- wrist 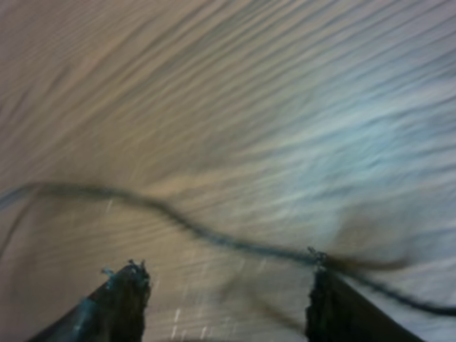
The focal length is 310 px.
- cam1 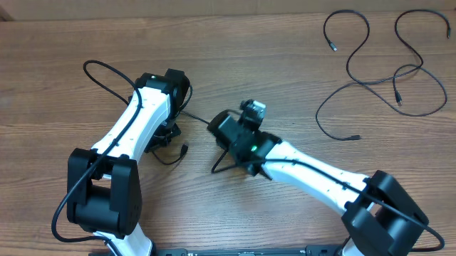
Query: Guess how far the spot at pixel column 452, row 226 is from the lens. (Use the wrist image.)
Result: About 5.7 inches
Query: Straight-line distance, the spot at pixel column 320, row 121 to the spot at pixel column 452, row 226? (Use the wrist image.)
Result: About 3.2 inches
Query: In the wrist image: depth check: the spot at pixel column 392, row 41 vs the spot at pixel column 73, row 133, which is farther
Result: The spot at pixel column 73, row 133
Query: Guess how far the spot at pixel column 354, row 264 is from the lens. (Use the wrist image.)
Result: About 6.2 inches
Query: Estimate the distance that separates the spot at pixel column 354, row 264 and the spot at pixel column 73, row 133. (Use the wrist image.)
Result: About 8.6 inches
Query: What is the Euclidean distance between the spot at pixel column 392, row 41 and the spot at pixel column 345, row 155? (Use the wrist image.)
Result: About 2.6 inches
